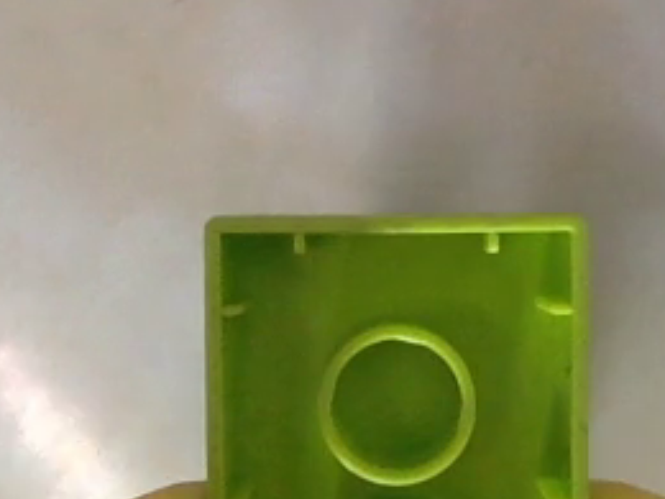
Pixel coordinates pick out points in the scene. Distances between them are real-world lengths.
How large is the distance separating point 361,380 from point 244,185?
33 mm

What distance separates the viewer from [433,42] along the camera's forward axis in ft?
0.35

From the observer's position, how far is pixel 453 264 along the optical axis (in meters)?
0.09

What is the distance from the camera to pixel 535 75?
4.17 inches

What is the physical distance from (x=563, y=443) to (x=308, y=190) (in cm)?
4.2

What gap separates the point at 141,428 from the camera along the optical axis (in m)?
0.12

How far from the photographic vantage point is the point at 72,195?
115 millimetres

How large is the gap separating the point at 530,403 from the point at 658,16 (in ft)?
0.15

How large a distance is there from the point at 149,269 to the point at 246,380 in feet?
0.10

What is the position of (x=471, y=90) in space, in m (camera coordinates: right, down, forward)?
(0.015, -0.017, 0.107)

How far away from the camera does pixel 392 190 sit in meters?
0.11

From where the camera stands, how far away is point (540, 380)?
86 millimetres

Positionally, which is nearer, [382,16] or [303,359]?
[303,359]

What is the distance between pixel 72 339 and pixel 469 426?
0.05m

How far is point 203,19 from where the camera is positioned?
4.42 inches

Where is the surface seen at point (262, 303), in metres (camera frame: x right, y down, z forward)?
(-0.006, 0.004, 0.088)

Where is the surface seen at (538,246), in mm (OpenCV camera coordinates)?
(18, 0, 86)

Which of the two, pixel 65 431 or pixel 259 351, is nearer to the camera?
pixel 259 351

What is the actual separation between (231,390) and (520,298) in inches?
1.01

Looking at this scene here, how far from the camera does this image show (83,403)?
11.6 centimetres
